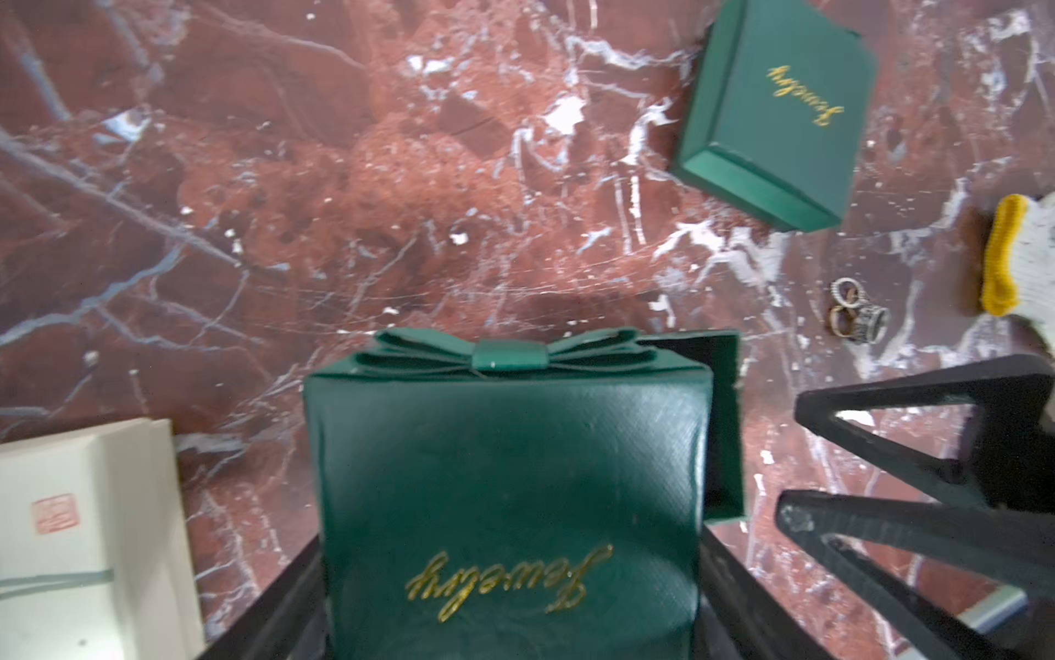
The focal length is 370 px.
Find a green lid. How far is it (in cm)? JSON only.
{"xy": [503, 458], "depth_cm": 7.6}
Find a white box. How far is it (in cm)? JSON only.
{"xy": [86, 530], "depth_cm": 10.1}
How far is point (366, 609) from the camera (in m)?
0.078
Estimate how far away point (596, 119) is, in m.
0.185
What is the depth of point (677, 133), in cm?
19.8
